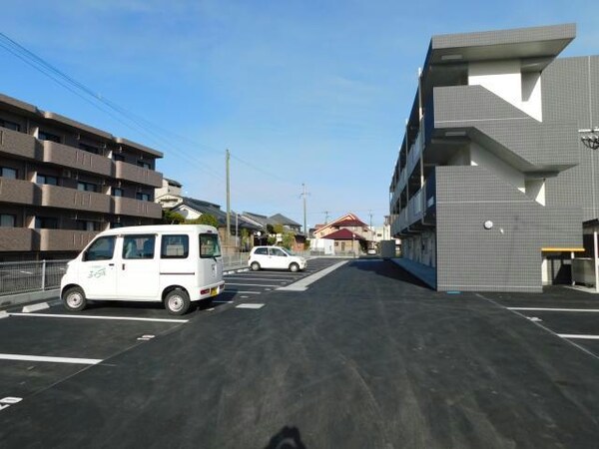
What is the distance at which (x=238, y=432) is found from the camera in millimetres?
3709

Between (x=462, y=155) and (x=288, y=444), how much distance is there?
592 inches

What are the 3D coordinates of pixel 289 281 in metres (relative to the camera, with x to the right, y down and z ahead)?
(-0.47, 2.58, 18.12)

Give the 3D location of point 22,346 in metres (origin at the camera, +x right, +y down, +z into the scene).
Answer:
(-4.60, 2.03, 6.71)

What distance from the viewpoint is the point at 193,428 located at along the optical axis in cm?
378

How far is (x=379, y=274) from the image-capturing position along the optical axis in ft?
71.4

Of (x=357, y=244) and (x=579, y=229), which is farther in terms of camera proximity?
(x=357, y=244)

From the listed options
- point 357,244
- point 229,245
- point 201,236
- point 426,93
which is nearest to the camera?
point 201,236

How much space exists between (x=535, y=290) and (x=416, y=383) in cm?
1014

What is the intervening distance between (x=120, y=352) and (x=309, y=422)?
382 cm

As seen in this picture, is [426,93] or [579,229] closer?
[579,229]

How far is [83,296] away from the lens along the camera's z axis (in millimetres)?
9805

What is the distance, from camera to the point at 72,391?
4730mm

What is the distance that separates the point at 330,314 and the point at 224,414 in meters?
5.69

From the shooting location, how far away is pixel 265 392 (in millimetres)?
4660

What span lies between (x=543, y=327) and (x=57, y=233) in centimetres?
2398

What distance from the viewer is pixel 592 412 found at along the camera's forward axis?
4094mm

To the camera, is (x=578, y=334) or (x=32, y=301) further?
(x=32, y=301)

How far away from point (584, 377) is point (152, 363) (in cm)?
578

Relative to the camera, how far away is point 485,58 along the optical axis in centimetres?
1428

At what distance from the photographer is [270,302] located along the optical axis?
11477 mm

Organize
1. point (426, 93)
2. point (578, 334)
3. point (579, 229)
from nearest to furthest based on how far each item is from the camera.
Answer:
point (578, 334) < point (579, 229) < point (426, 93)

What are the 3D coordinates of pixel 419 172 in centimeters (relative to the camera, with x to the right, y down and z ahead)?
(590, -257, 1983)
